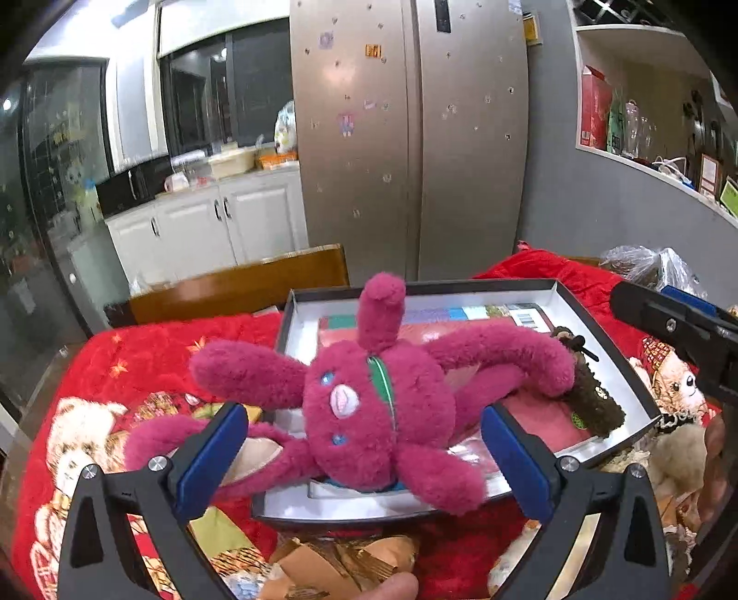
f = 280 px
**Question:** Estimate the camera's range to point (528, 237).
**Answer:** approximately 108.8 cm

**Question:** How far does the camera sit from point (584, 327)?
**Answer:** approximately 24.0 cm

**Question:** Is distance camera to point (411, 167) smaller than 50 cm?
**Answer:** no

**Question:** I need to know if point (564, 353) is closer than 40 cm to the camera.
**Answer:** yes

